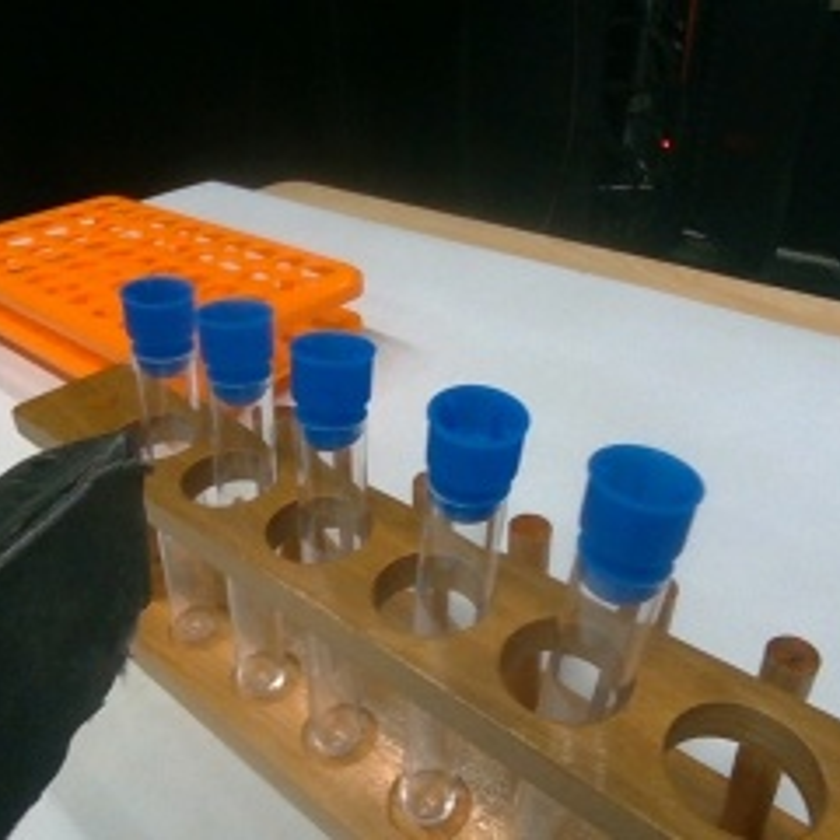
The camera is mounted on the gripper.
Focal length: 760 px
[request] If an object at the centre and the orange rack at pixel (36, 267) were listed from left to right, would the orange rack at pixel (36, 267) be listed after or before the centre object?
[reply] before
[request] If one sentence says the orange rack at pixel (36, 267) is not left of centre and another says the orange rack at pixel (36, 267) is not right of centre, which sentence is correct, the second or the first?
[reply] the second
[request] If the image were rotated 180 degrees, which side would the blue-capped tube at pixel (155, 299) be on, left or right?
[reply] right
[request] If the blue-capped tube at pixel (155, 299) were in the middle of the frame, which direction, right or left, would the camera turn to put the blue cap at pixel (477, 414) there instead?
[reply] right
